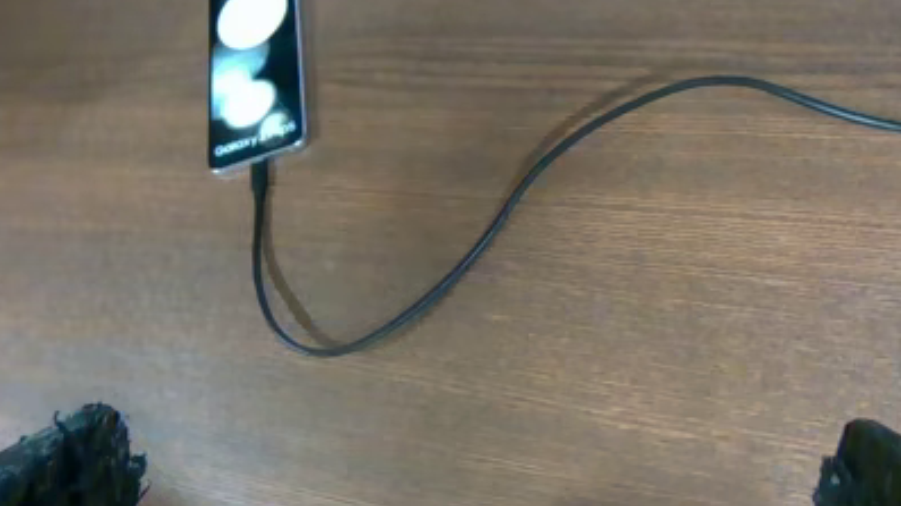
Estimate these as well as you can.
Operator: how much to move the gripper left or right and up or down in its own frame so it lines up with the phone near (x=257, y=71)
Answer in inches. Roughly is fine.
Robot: 6 in left; 3 in down.
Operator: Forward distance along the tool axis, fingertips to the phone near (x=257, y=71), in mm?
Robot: 410 mm.
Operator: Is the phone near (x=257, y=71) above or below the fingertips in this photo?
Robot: Above.
